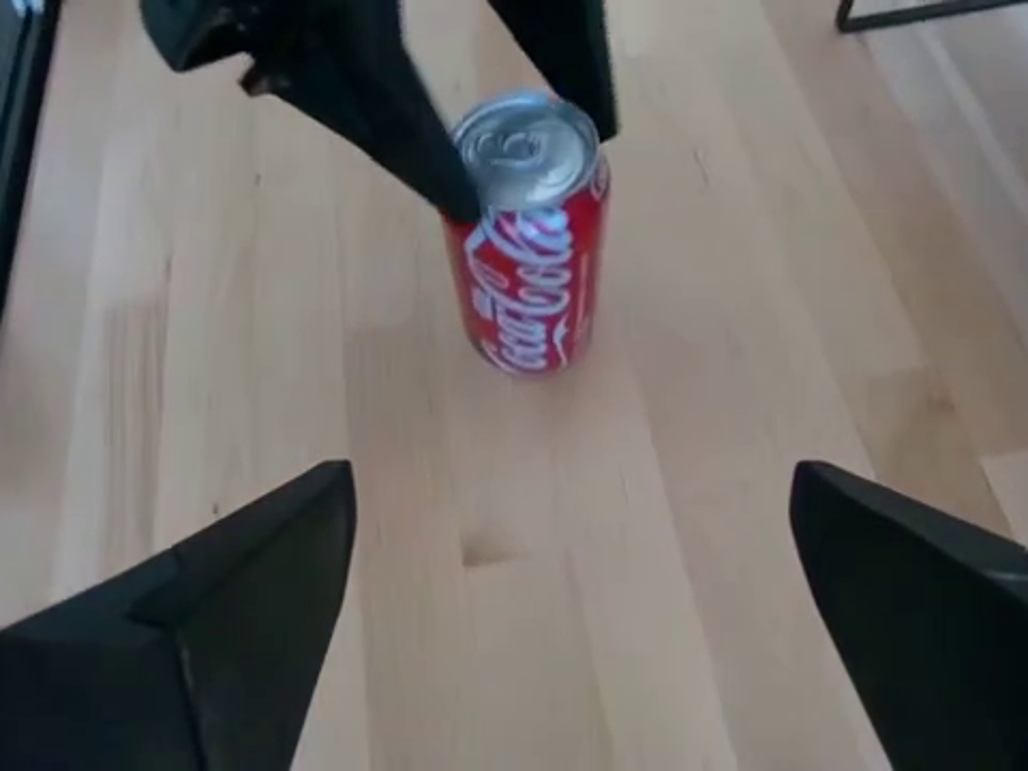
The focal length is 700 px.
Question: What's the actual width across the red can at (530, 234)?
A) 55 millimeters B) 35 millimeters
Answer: A

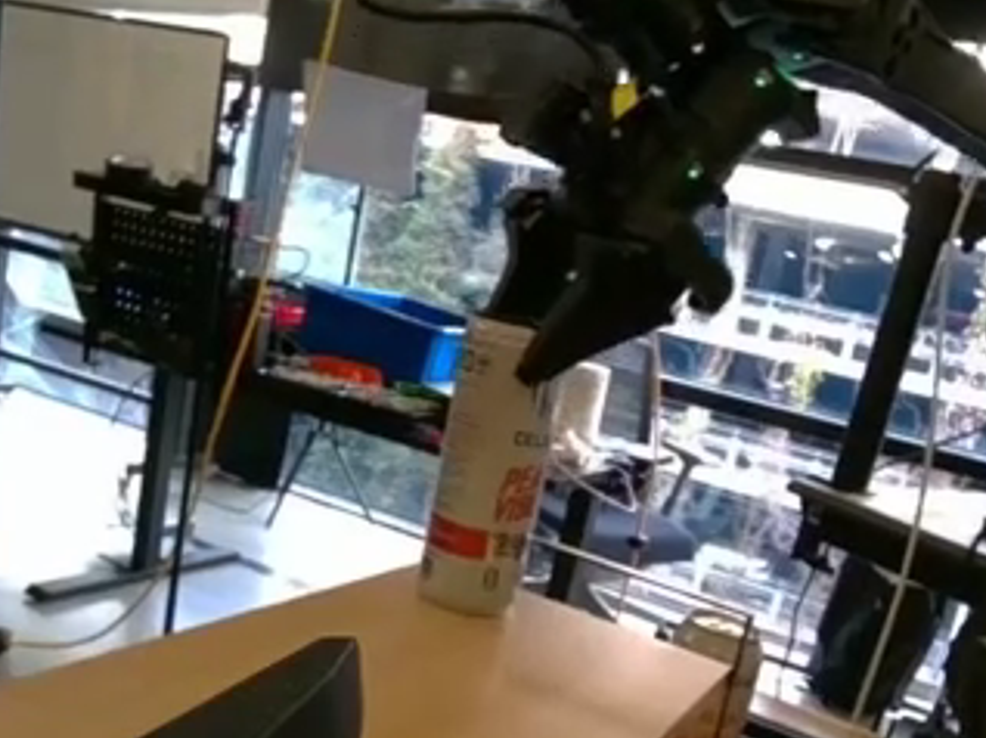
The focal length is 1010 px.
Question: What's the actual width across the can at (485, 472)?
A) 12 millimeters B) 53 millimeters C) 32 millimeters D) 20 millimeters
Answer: B

